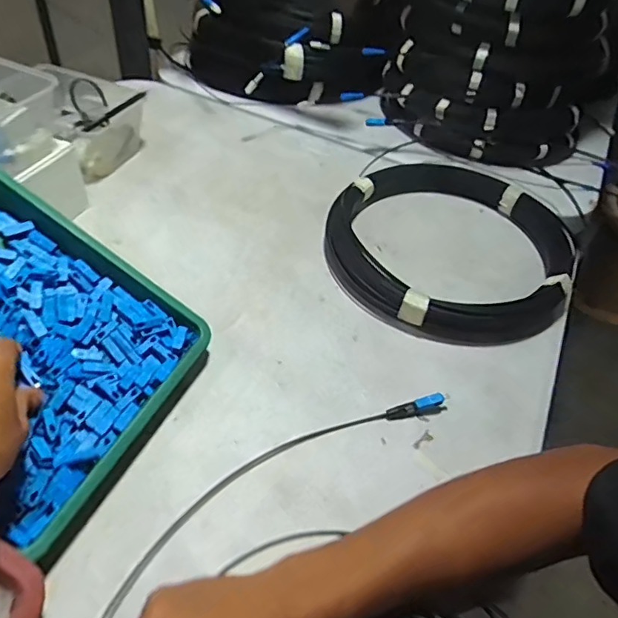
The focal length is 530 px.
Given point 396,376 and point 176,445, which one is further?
point 396,376

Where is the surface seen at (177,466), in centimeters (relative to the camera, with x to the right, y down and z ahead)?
(-10.7, 12.8, 43.1)

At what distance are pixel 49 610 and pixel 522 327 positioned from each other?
473 mm

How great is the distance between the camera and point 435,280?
2.042 feet

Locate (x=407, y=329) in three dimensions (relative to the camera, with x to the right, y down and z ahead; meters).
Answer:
(0.103, 0.021, 0.550)

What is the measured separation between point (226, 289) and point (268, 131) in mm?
336

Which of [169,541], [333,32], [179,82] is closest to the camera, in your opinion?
[169,541]

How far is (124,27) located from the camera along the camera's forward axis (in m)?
0.831

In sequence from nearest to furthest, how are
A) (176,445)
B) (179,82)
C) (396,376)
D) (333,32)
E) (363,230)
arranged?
(176,445), (396,376), (363,230), (333,32), (179,82)

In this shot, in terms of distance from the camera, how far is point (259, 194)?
68.9 centimetres

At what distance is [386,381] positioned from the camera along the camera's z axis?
1.658 ft

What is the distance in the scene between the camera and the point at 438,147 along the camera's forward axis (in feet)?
2.583

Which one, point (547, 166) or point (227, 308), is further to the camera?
point (547, 166)

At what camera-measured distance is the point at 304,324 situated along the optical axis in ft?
1.799

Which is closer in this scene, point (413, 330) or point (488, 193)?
point (413, 330)

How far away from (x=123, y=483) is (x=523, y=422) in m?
0.349

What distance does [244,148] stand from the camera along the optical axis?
759 millimetres

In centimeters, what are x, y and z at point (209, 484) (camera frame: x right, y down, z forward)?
(-8.0, 14.1, 42.3)

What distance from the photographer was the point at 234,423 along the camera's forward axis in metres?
0.466

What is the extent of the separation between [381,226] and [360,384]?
23.3 cm

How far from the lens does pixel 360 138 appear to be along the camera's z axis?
0.792 metres

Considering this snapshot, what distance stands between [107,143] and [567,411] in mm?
1298

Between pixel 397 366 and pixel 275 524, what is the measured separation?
0.626ft
